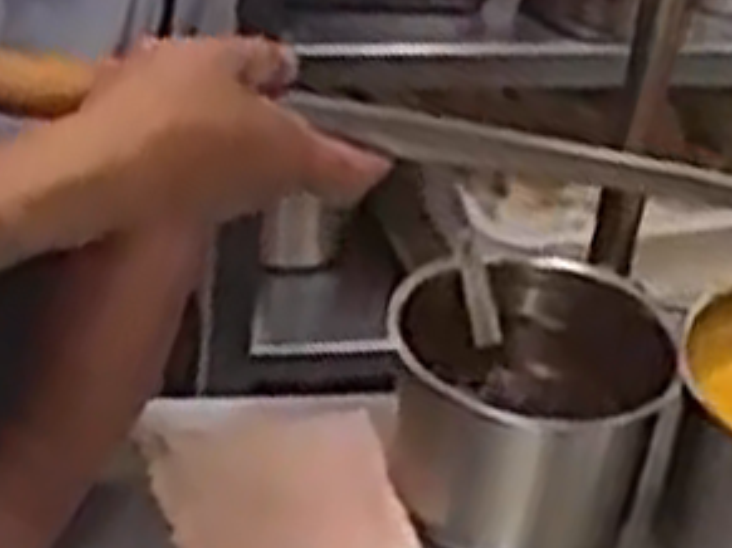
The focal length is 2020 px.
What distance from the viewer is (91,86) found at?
2.639 ft

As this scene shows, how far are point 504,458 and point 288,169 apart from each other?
300mm

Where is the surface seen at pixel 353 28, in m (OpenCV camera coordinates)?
(-0.010, -0.210, 1.734)

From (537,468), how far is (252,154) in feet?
1.02

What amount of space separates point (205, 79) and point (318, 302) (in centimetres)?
119.6

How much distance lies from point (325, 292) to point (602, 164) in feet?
3.59

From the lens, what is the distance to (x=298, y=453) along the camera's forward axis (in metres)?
1.11

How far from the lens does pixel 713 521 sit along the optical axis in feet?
3.69

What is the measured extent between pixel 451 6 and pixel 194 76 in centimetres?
96.4

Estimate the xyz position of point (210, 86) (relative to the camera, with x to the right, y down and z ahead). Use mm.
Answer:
(-61, -74, 797)

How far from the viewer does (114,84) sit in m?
0.80

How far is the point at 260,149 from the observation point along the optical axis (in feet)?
2.67

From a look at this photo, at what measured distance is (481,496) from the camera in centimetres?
108.5

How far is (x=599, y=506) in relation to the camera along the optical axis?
110.9 cm

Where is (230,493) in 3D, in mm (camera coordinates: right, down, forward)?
(-72, 117, 1078)

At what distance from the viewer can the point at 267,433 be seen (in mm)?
1126

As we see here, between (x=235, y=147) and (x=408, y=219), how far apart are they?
1.10 m

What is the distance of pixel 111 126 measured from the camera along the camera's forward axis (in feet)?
2.60
